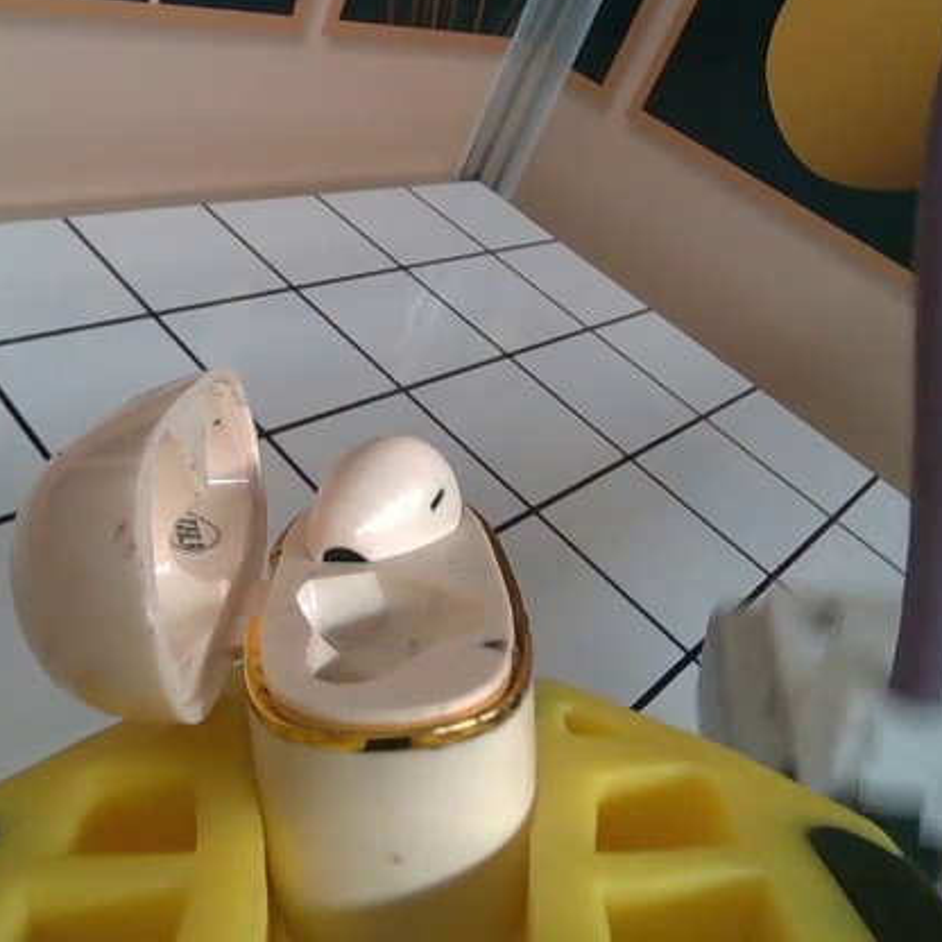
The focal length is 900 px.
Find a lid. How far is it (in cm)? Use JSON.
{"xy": [139, 546], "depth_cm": 6.6}
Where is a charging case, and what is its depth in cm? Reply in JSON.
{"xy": [381, 728], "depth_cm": 6.0}
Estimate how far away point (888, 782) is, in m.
0.137
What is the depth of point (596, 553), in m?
0.446
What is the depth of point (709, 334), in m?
0.742
